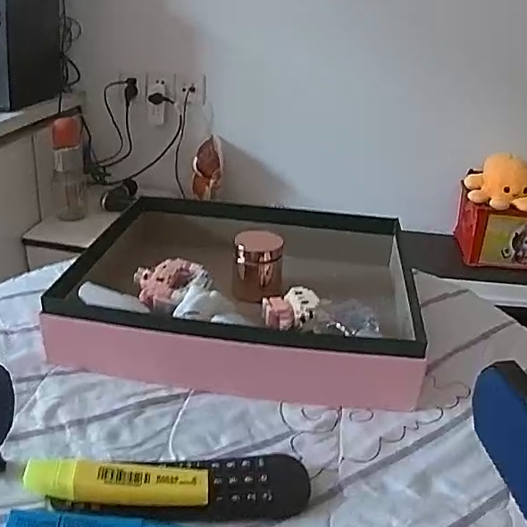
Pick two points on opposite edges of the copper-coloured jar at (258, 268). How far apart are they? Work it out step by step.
Actual size ≈ 6.7 cm
Opposite edges: (258, 305), (259, 230)
Size in the image = √((259 - 258)² + (305 - 230)²) = 75 px
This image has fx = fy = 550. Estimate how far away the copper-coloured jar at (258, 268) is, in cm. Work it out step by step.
Distance from the camera = focal length × actual size / size in the image = 550 × 6.7 / 75 = 49.1 cm
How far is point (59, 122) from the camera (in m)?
1.272
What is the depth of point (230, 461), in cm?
29.7
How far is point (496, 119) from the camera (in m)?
1.335
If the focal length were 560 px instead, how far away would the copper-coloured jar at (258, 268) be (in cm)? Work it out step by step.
Distance from the camera = focal length × actual size / size in the image = 560 × 6.7 / 75 = 50.0 cm
